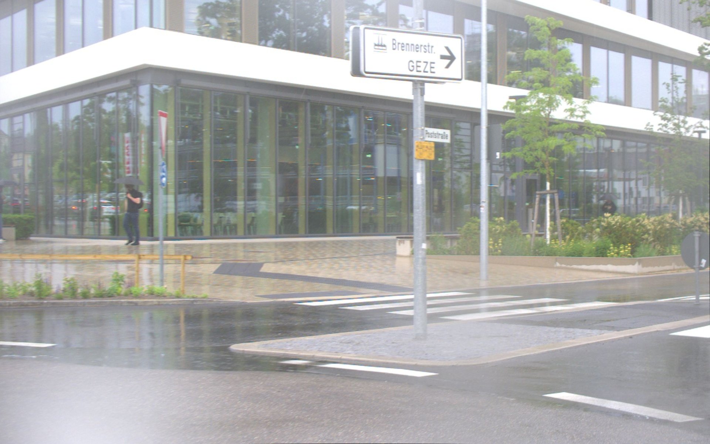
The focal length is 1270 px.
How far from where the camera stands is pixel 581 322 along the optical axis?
665 inches

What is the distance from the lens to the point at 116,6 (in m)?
40.5

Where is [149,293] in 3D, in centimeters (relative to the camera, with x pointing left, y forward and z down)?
(313, 1946, 116)

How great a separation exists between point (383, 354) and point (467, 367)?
4.62ft

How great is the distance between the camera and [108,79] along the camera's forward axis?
4053 centimetres

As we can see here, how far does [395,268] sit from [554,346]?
13.1 metres

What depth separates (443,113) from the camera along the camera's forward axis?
49.8 meters

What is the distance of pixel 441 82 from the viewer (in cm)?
1435

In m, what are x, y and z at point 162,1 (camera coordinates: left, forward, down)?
(5.60, 37.40, -6.34)

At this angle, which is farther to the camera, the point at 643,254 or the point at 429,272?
the point at 643,254

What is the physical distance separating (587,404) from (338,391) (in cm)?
208

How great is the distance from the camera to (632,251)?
32218 millimetres

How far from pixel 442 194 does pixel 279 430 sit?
41824 millimetres

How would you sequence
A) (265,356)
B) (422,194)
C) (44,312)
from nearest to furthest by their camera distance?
(265,356)
(44,312)
(422,194)

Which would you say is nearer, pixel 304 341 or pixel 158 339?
pixel 304 341

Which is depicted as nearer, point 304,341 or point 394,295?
point 304,341

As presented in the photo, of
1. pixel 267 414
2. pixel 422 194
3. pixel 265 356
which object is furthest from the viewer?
pixel 422 194

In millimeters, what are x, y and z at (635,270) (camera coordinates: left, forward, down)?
(-6315, 28292, 1175)

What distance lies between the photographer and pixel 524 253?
3066 centimetres

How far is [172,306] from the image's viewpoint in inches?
752

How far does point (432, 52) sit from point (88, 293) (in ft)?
25.2

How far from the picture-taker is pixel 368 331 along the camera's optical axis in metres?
14.0

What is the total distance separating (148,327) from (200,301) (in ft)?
5.51
